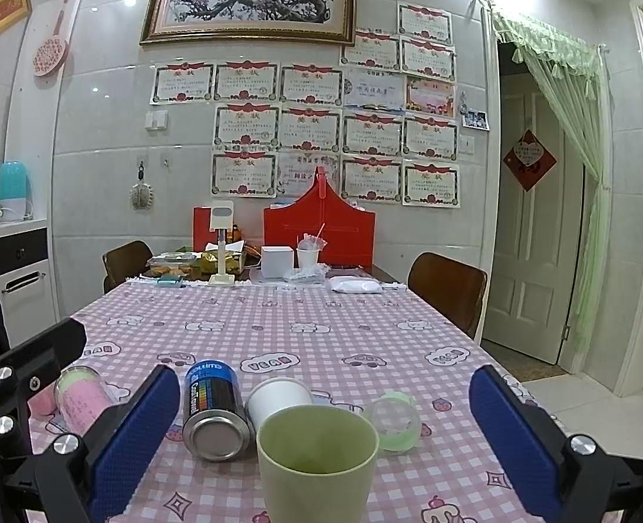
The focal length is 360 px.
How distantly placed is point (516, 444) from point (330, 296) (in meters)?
0.862

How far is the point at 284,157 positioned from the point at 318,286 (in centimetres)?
68.4

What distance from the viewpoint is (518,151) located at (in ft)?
7.205

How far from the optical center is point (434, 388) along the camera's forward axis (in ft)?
1.573

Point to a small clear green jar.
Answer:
[392, 420]

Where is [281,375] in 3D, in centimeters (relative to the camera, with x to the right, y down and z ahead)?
(-5.8, 16.6, 51.0)

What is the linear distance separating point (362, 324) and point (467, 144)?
3.985 ft

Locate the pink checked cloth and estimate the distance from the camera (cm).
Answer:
[325, 329], 70.8 cm

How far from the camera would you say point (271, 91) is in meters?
1.421

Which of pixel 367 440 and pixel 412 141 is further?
pixel 412 141

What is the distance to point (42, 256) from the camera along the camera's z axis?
133.1 centimetres

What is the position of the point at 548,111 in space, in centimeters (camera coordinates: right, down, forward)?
(150.7, -100.1, 193.4)

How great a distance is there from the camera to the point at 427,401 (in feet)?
1.456

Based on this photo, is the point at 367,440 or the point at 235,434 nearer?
the point at 367,440

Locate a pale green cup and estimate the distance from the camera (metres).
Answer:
[317,479], 0.181 metres

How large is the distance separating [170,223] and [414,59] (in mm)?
1317

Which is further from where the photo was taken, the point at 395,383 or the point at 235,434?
the point at 395,383

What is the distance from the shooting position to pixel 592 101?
1.552 meters

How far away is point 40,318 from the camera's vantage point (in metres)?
1.302

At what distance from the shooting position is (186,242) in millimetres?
1492
